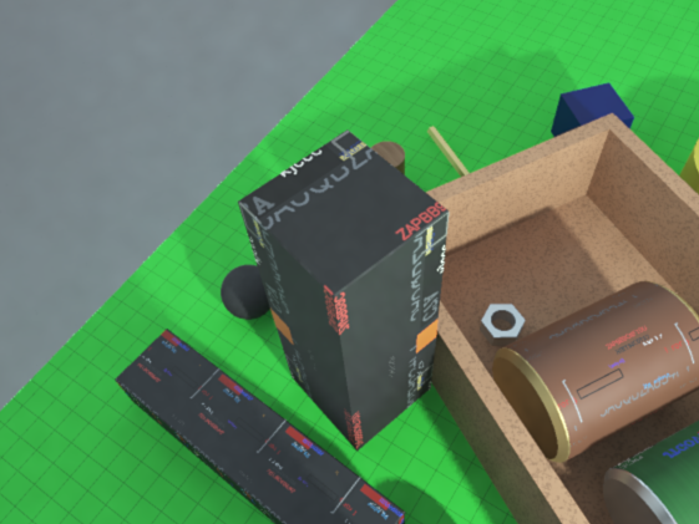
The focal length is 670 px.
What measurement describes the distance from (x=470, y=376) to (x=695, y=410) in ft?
0.549

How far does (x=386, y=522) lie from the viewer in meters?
0.372

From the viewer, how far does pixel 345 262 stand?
283 mm

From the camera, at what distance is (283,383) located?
0.464 meters

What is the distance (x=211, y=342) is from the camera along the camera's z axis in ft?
1.592

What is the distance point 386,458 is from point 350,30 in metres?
1.910

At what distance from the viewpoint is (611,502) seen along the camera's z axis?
385 millimetres

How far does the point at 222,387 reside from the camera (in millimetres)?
423

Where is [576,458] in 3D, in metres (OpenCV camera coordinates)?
(0.142, 0.123, 0.421)

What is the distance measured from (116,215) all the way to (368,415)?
1.513 metres

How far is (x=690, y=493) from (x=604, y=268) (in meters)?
0.193

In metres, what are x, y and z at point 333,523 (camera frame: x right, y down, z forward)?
(-0.009, 0.145, 0.373)

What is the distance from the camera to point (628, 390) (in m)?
0.377

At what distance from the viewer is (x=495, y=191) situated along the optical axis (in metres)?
0.472

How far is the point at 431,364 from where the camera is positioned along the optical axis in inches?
16.59

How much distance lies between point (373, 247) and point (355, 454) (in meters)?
0.197

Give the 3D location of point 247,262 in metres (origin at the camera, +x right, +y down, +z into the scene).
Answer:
(-0.080, 0.000, 0.524)
